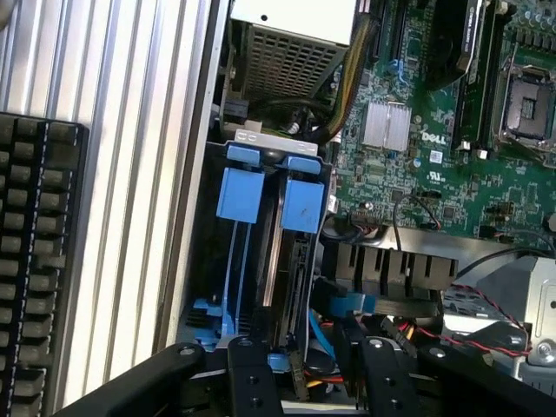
> Can you measure the disk at [292, 234] to the spot at pixel [411, 155]?
roughly 8.0 inches
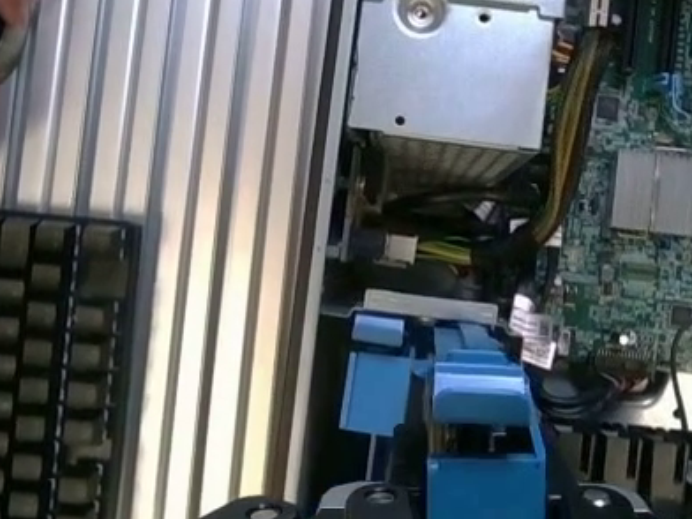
> Can you measure the spot at pixel [542, 223] to the disk at [484, 482]?
roughly 7.3 inches
